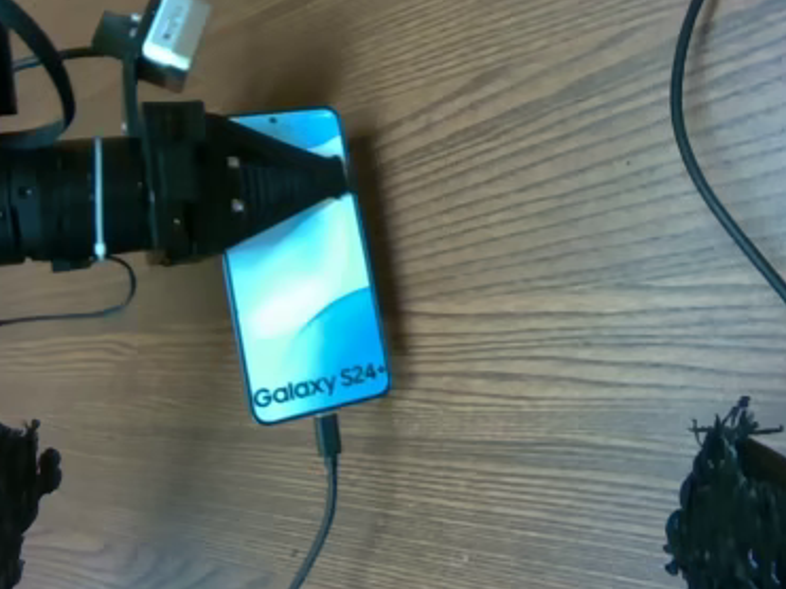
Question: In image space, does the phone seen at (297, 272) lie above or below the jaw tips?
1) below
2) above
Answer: 2

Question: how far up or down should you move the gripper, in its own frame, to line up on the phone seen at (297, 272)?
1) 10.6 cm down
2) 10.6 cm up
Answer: 1

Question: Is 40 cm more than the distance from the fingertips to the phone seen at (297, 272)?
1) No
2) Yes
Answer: 2

